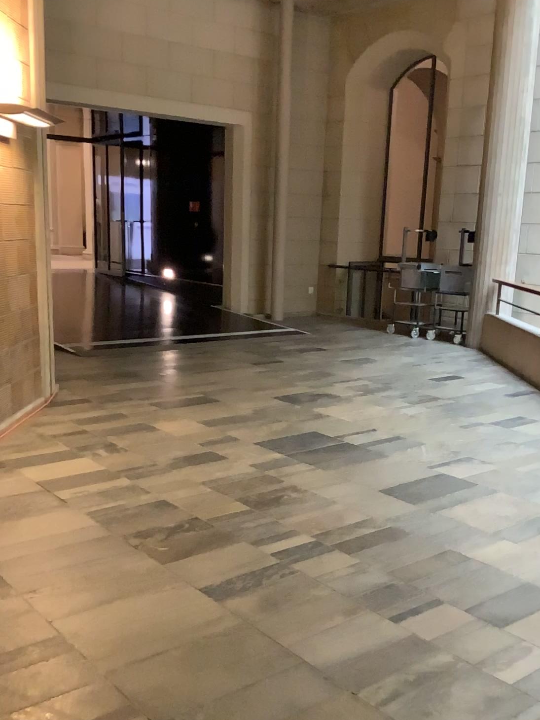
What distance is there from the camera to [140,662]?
106 inches

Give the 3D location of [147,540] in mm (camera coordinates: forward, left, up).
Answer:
(3721, 586, -861)

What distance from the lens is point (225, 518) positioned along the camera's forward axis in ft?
13.2

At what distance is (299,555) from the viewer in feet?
11.8

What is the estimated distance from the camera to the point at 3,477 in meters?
4.55

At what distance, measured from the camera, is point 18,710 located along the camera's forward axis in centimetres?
240

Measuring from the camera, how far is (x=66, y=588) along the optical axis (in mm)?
3213

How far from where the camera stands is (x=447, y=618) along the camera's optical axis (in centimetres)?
303

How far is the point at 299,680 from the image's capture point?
2.59 meters

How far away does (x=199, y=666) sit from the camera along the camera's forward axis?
105 inches

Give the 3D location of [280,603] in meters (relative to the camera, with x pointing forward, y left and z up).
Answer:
(3.13, -0.04, -0.98)

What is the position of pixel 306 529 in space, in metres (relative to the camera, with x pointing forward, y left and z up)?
(3.92, -0.18, -0.85)

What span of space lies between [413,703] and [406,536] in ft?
4.65
